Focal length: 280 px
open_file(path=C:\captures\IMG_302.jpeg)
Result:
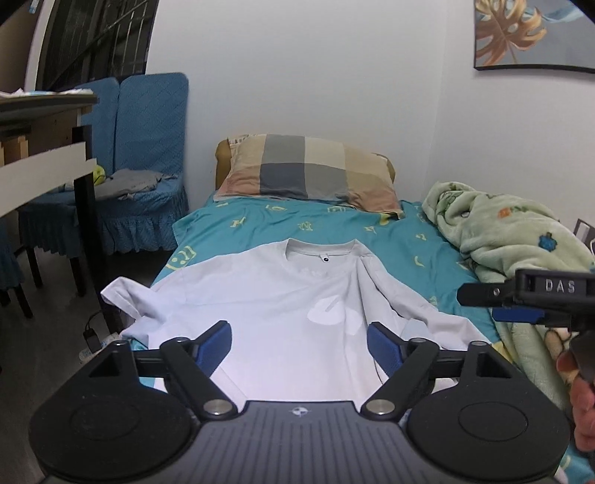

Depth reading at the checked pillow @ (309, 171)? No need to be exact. 1.09 metres
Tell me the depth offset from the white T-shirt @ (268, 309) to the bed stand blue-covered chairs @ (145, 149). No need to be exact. 0.73 metres
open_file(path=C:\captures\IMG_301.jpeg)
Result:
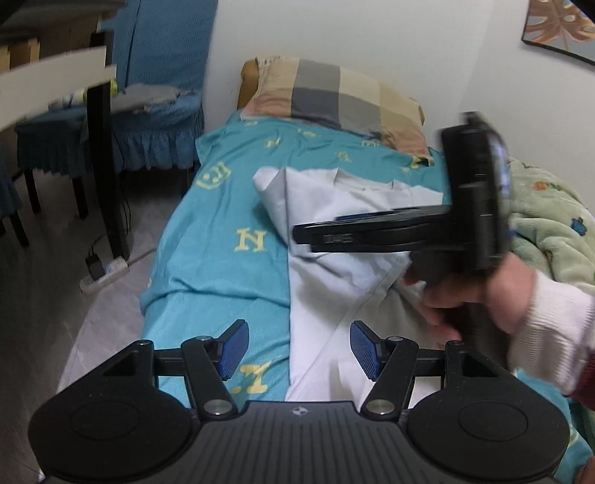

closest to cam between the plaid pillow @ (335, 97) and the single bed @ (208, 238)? The single bed
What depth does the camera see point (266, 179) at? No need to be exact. 0.36 metres
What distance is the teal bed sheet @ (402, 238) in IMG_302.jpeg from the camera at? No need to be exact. 0.84 metres
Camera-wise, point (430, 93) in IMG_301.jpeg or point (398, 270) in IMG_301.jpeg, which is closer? Point (398, 270) in IMG_301.jpeg
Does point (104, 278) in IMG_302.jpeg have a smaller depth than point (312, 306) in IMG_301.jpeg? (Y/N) N
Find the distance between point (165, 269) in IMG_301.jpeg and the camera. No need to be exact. 0.31 metres
